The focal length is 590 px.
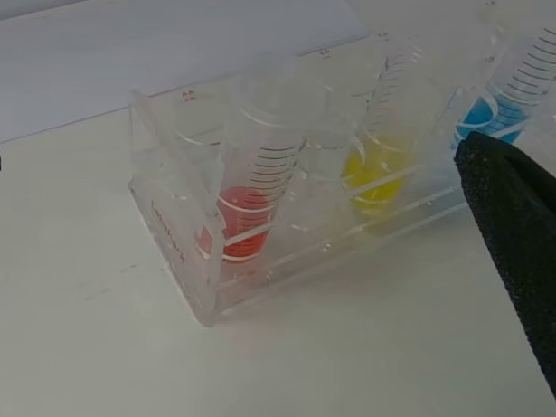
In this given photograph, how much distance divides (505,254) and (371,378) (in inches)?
6.78

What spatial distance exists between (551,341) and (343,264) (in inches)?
8.04

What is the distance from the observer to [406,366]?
279 mm

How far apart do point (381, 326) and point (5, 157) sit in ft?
0.702

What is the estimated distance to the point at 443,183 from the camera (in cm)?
34.2

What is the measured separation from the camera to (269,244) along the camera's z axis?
0.298 m

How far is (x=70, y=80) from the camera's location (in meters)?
0.342

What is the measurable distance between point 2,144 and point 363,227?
0.670 ft

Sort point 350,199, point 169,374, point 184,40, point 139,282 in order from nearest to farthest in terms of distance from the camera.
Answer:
point 169,374 < point 139,282 < point 350,199 < point 184,40

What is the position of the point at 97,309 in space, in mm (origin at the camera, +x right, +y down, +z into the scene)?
(-84, 47, 265)

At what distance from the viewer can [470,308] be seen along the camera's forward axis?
11.93 inches

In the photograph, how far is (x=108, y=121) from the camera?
0.331 meters

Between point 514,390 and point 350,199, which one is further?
point 350,199

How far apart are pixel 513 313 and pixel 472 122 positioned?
0.094 meters

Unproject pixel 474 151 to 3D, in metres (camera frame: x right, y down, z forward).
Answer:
(0.039, -0.012, 0.126)

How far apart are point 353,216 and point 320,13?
0.177 meters

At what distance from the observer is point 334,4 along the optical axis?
0.431 metres

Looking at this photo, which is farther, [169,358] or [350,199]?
[350,199]

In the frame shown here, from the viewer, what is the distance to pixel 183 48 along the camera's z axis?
1.235ft

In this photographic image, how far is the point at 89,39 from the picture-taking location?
36.6 cm

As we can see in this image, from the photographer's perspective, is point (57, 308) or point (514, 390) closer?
point (57, 308)

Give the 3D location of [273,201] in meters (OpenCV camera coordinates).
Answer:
(-0.003, -0.003, 0.229)

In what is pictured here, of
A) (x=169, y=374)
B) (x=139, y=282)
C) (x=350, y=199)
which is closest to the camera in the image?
(x=169, y=374)
